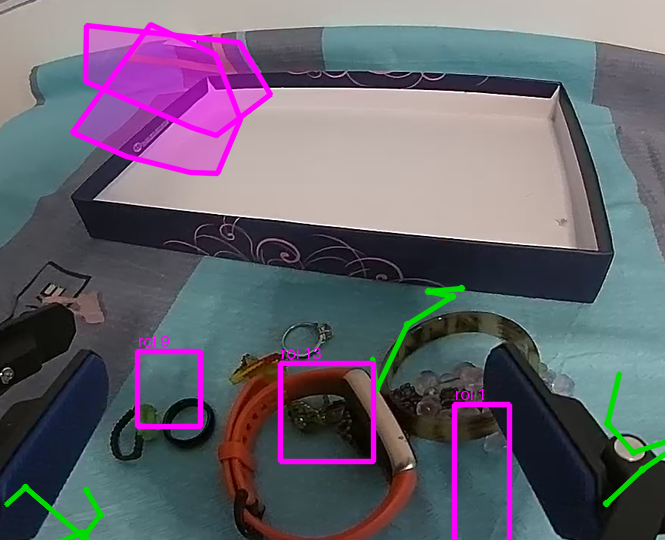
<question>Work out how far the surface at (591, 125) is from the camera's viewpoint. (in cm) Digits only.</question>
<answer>29.8</answer>
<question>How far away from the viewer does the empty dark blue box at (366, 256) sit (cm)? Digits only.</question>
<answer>21.2</answer>
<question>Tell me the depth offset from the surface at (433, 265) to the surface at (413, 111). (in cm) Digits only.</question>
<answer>13.1</answer>
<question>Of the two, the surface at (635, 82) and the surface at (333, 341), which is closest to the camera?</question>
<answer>surface at (333, 341)</answer>
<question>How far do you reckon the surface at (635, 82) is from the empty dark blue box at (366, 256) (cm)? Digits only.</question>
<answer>32.0</answer>
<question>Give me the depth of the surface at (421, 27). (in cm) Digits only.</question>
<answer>37.4</answer>
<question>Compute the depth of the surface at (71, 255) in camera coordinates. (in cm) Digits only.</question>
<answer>26.0</answer>
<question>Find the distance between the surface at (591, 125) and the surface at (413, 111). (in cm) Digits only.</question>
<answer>14.0</answer>
